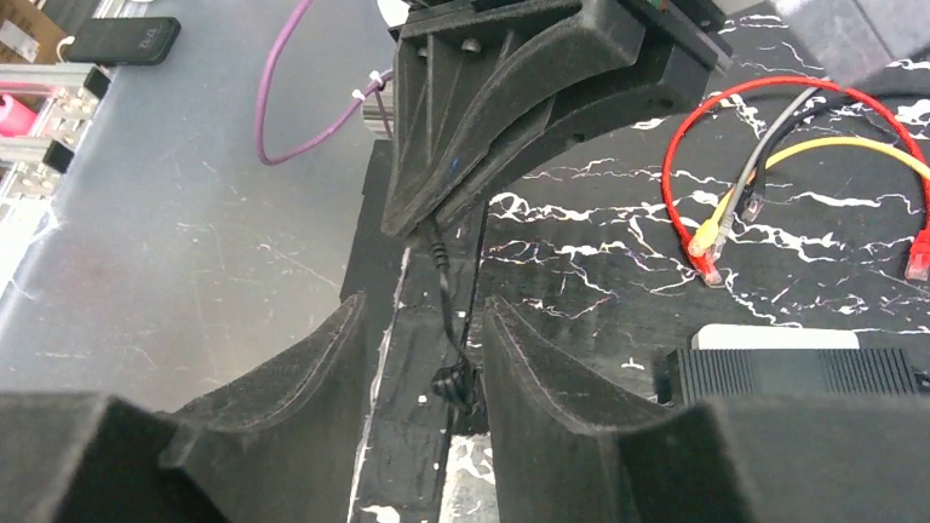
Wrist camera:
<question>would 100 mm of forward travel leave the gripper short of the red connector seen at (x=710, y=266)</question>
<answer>Yes</answer>
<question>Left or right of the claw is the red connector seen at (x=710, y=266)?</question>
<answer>Right</answer>
